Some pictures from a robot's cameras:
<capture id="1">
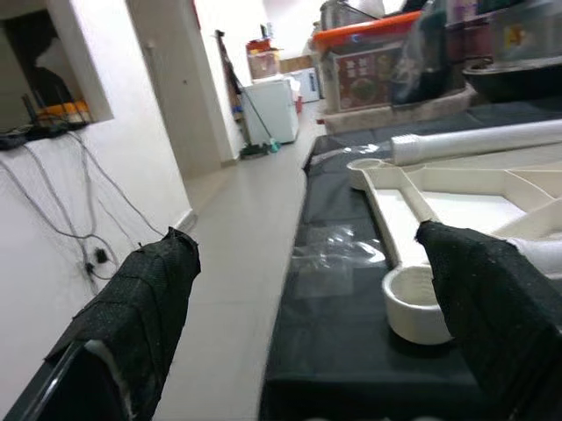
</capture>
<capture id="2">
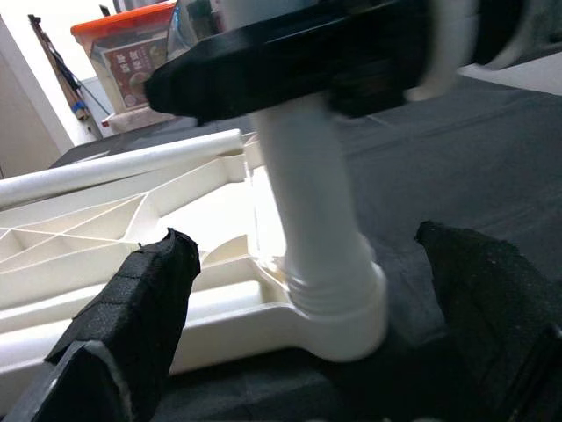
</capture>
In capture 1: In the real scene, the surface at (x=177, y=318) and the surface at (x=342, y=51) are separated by 124.9 cm, point to point.
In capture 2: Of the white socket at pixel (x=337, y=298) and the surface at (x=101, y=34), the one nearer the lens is the white socket at pixel (x=337, y=298).
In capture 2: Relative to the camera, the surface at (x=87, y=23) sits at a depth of 104.4 cm.
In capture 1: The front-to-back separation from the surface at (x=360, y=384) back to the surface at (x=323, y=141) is 65.5 cm.
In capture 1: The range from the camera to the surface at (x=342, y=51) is 118.1 cm.
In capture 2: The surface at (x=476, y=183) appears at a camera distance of 30.6 cm.
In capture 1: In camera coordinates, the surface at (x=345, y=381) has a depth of 22.7 cm.
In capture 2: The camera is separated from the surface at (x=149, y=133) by 76.3 cm.
